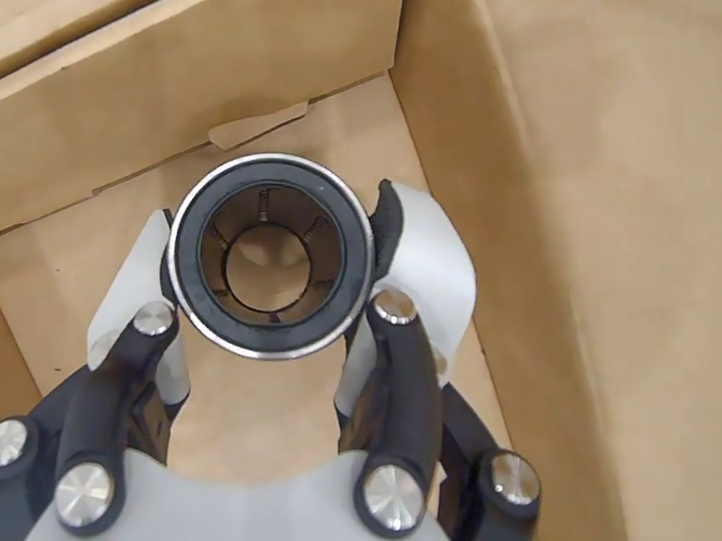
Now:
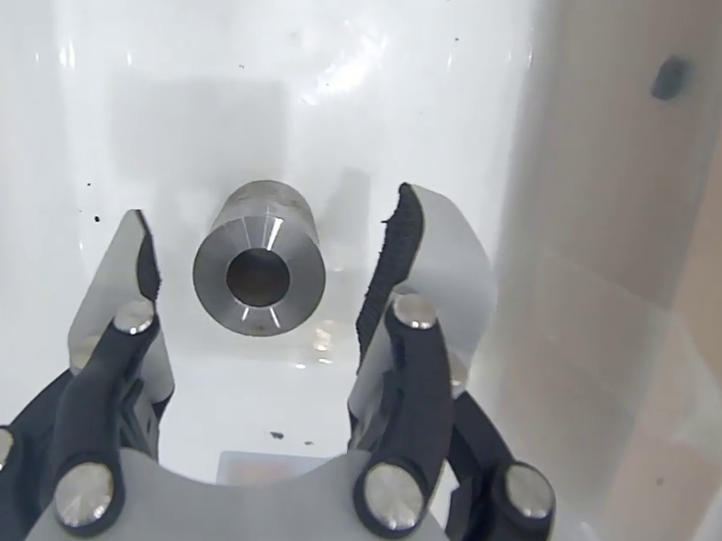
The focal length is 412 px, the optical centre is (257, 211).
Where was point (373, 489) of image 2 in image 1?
on the gripper
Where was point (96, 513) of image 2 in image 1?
on the gripper
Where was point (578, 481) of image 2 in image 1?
out of view
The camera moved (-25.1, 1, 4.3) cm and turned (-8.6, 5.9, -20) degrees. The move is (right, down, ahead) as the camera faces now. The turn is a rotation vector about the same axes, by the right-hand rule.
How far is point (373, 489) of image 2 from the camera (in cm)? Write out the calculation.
In image 1: it moves with the camera, so can't triangulate
Estimated depth ≈ 5.5 cm
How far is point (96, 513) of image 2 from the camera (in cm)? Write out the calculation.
In image 1: it moves with the camera, so can't triangulate
Estimated depth ≈ 5.4 cm
